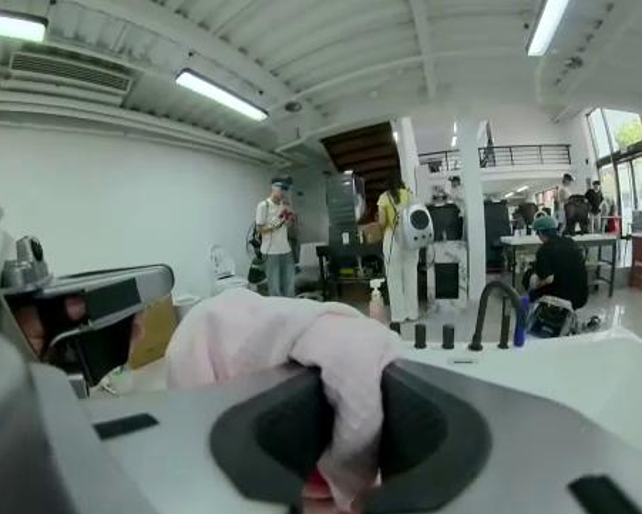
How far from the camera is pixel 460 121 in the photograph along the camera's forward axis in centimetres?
224.3

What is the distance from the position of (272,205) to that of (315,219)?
9.318 feet

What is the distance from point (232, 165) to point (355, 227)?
2496mm

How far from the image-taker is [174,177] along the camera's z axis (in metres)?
2.80

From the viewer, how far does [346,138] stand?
3601mm

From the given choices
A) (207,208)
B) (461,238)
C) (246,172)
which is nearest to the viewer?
(461,238)

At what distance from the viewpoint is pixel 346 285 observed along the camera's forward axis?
3.37m

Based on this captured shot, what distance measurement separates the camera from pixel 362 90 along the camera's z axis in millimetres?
2464

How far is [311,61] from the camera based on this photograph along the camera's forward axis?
1.91m

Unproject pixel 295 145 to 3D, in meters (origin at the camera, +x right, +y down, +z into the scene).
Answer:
(-0.524, -2.073, 3.792)

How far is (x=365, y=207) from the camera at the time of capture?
3756mm

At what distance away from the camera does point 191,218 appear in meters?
3.06

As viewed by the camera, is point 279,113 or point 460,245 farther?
point 279,113

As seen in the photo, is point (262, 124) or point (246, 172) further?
point (246, 172)

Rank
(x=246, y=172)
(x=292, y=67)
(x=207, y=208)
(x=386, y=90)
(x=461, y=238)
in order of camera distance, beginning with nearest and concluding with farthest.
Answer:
1. (x=292, y=67)
2. (x=386, y=90)
3. (x=461, y=238)
4. (x=207, y=208)
5. (x=246, y=172)

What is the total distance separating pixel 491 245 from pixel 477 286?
66.6 centimetres

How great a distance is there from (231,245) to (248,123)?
2054mm

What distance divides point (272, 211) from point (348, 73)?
6.329ft

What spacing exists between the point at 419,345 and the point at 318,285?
2816 millimetres

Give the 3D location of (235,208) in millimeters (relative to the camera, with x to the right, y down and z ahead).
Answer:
(-1553, -859, 3786)

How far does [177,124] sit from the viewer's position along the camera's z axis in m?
2.35

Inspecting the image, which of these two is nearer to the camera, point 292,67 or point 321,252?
point 292,67

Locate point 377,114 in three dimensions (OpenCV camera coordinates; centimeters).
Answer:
(77.4, -208.5, 270.1)
